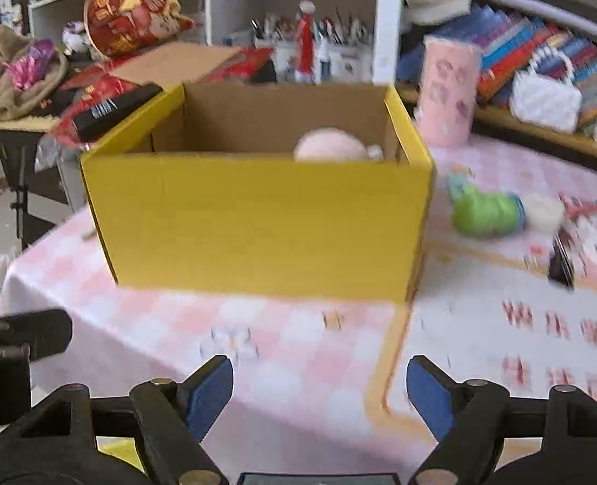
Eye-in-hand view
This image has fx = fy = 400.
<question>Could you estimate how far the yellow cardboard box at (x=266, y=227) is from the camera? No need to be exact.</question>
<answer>273mm.</answer>
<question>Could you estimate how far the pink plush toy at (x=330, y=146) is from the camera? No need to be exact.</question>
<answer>378mm.</answer>
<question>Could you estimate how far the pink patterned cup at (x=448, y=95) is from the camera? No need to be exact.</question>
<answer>533mm.</answer>
